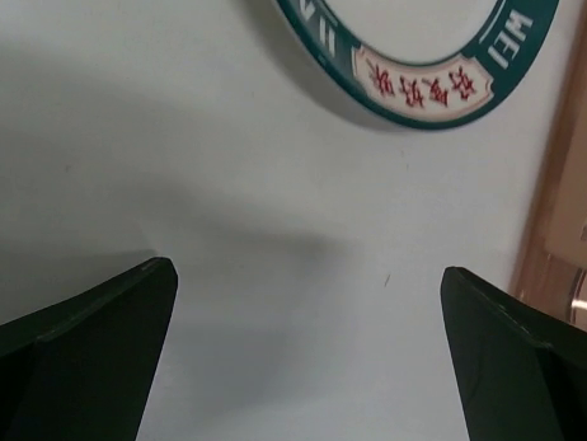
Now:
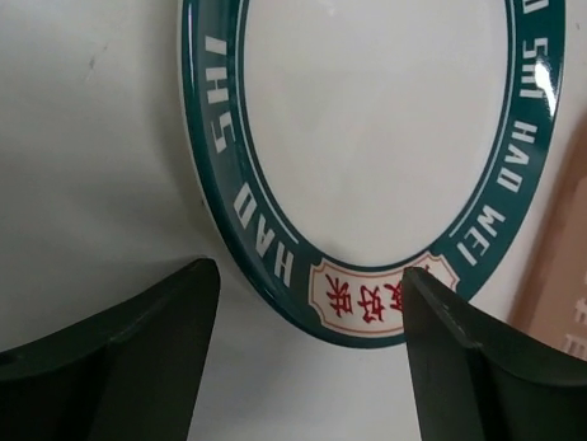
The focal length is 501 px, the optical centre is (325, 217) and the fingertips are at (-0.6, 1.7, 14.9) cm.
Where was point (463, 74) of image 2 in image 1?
out of view
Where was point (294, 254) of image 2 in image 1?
[335, 32]
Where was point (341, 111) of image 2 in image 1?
out of view
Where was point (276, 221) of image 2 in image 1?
out of view
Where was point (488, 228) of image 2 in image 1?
[516, 32]
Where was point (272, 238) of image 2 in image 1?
[314, 10]
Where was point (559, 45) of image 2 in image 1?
out of view
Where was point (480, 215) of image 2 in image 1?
[508, 20]
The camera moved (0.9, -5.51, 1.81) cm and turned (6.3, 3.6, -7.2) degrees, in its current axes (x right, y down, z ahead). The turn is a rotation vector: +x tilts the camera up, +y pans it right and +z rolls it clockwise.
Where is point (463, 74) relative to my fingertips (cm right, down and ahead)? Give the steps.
Match in image 1: out of view, so can't triangulate
Depth ≈ 22.1 cm
Right of the camera = (x - centre x) · depth / focal length = (463 - 325) · 22.1 / 501 = 6.1 cm
Down from the camera = (y - centre y) · depth / focal length = (74 - 217) · 22.1 / 501 = -6.3 cm
From the fingertips = (right, down, depth) - fingertips = (6.1, -6.3, 22.1) - (-0.6, 1.7, 14.9) = (6.7, -8.0, 7.2) cm
If I closed now, would that point be between the fingertips? no
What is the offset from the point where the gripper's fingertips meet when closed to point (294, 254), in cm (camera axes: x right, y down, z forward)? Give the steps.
Match in image 1: (335, 32)
Lens distortion: small
Without the rotation = (335, 32) rotated by (-6.3, -3.6, 7.2) degrees = (323, 93)
Shift in y = 93 - 254 = -161 px
Pixels from centre = 93 - 217 = -124 px
Depth = (focal length · move down - pixels from centre · move ahead) / shift = (501 · (-5.51) - (-124) · 1.81) / (-161) = (-2760.51 - (-224.44)) / (-161) = -2536.07 / (-161) = 15.8 cm
Right of the camera = (x - centre x) · depth / focal length = (294 - 325) · 15.8 / 501 = -1.0 cm
Down from the camera = (y - centre y) · depth / focal length = (254 - 217) · 15.8 / 501 = 1.2 cm
From the fingertips = (right, down, depth) - fingertips = (-1.0, 1.2, 15.8) - (-0.6, 1.7, 14.9) = (-0.4, -0.5, 0.9) cm
If I closed now, would that point be between the fingertips? maybe
